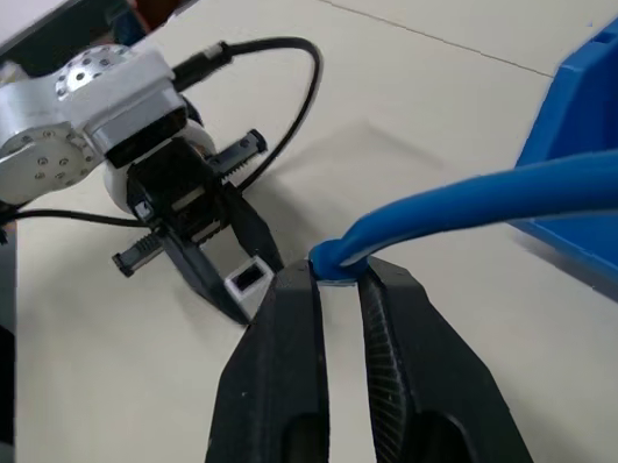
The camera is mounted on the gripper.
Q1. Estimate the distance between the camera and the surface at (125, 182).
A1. It's about 9.2 inches away.

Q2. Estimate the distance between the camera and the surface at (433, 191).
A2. It's about 2.7 inches away.

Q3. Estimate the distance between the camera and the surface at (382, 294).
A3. It's about 3.1 inches away.

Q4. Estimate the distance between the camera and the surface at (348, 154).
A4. It's about 12.7 inches away.

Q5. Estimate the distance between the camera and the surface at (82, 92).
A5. It's about 7.9 inches away.

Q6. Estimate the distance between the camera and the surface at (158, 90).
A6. It's about 8.2 inches away.

